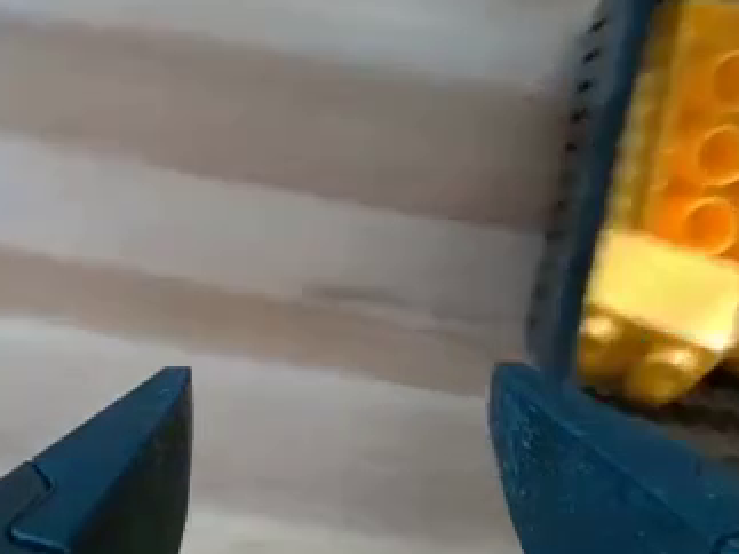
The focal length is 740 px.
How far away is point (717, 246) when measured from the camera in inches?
6.95

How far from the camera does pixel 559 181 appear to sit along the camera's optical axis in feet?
0.642

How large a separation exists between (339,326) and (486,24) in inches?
3.28

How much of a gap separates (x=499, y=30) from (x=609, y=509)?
13.7 centimetres

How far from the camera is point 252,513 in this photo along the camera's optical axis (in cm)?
19.7

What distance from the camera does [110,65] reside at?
17.3 centimetres

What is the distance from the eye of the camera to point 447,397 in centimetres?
20.0

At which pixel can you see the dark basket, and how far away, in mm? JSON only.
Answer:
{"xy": [609, 152], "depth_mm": 139}

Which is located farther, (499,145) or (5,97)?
(499,145)

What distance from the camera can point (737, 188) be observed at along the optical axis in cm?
17.7

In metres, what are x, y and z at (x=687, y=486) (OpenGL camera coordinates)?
(0.029, -0.019, -0.073)

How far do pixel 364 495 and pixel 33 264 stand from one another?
0.347 ft

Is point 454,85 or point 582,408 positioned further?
point 454,85

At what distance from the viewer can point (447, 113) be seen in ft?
0.617

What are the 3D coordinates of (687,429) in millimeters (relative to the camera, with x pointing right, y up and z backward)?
(72, -35, -181)

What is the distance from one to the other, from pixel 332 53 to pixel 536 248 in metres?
0.072

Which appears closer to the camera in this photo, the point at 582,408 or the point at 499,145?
the point at 582,408

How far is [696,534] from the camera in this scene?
0.066m
